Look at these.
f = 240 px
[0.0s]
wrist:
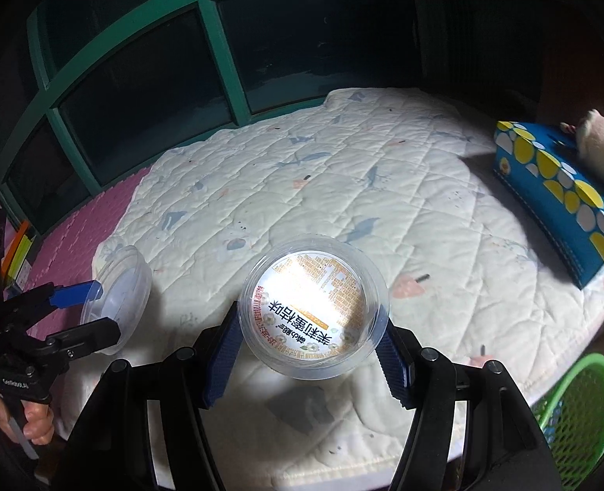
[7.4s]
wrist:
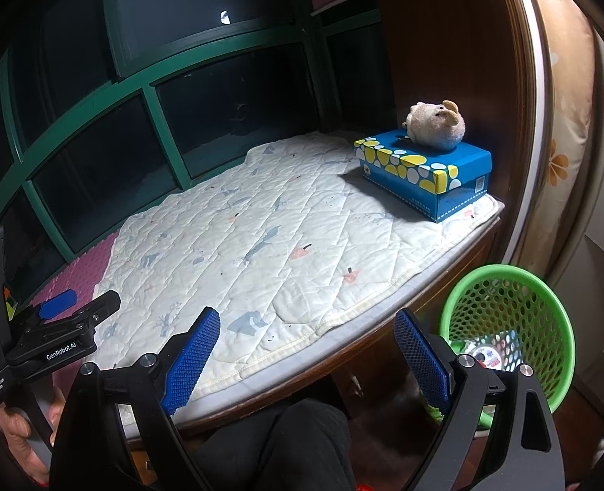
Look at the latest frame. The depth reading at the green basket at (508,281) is 296 mm.
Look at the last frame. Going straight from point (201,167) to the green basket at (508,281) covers 934 mm.
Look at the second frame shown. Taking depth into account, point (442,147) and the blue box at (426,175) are 78 mm apart.
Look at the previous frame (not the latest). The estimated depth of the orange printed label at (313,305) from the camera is 107 mm.
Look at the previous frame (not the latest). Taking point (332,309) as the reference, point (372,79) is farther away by 467 mm.
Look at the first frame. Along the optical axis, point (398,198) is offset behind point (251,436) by 134 mm.
